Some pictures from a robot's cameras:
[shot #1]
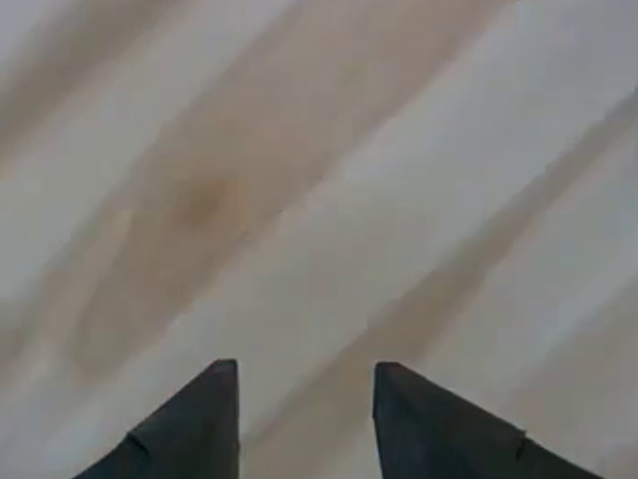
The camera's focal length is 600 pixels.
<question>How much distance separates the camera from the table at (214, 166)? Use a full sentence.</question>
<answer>Looking through the camera, the table at (214, 166) is about 17.9 cm away.</answer>
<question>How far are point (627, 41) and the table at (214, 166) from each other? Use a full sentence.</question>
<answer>The straight-line distance between point (627, 41) and the table at (214, 166) is 12.5 cm.</answer>
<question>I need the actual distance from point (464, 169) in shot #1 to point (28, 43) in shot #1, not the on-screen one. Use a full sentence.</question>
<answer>The 3D distance between point (464, 169) in shot #1 and point (28, 43) in shot #1 comes to 13.3 cm.</answer>
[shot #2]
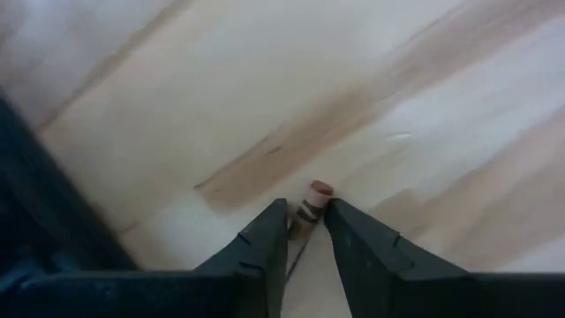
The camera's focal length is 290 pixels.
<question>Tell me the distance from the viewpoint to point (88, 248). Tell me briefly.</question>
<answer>Along the camera's viewing axis, point (88, 248) is 11.5 cm out.</answer>
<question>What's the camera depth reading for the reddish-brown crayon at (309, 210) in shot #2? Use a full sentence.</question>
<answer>The camera is separated from the reddish-brown crayon at (309, 210) in shot #2 by 10.8 cm.</answer>
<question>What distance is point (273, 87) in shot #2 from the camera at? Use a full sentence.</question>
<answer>Judging by eye, point (273, 87) in shot #2 is 10.3 cm from the camera.</answer>
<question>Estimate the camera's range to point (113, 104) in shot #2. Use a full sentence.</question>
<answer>The z-distance from the camera to point (113, 104) in shot #2 is 11.3 cm.</answer>
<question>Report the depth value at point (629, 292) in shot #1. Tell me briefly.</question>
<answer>The scene depth at point (629, 292) in shot #1 is 20.0 cm.</answer>
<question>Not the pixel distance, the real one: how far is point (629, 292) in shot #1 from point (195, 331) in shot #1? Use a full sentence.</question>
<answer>The 3D distance between point (629, 292) in shot #1 and point (195, 331) in shot #1 comes to 13.8 cm.</answer>
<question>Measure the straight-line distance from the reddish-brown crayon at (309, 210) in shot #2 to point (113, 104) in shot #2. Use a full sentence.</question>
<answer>The straight-line distance between the reddish-brown crayon at (309, 210) in shot #2 and point (113, 104) in shot #2 is 8.8 cm.</answer>
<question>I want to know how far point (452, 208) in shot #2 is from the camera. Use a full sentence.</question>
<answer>The camera sees point (452, 208) in shot #2 at a depth of 10.4 cm.</answer>
